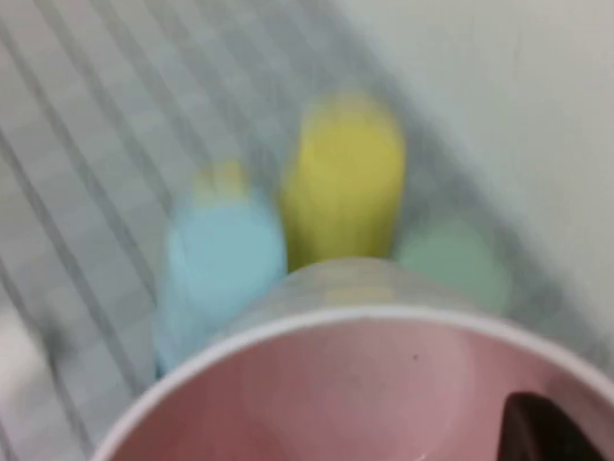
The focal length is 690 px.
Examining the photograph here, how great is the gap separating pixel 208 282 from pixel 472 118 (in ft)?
0.932

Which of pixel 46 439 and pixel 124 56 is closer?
pixel 46 439

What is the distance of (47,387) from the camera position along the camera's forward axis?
405 millimetres

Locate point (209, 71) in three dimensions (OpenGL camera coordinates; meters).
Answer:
(-0.076, 0.124, -0.545)

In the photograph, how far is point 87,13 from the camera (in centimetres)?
56.3

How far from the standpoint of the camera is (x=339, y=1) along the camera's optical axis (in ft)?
1.992

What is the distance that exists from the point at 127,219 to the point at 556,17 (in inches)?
11.70

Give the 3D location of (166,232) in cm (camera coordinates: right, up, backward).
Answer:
(-9.6, -0.1, -47.1)

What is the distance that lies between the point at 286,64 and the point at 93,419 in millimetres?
313

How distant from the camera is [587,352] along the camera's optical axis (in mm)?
469

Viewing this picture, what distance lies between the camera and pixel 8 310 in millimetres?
426

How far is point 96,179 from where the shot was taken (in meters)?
0.484

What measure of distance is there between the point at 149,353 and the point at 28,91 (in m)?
0.230

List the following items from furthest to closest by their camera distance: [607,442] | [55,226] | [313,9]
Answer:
[313,9] → [55,226] → [607,442]

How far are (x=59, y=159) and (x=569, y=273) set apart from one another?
0.363m

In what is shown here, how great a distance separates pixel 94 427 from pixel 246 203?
0.164 metres

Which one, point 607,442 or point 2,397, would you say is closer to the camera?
point 607,442

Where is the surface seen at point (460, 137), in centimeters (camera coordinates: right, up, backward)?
(11.6, 7.1, -53.7)

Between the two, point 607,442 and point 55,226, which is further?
point 55,226

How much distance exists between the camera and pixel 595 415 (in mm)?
106

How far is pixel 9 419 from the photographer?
0.392 metres

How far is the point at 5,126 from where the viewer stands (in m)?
0.496

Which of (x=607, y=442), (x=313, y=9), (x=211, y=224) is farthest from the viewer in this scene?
(x=313, y=9)
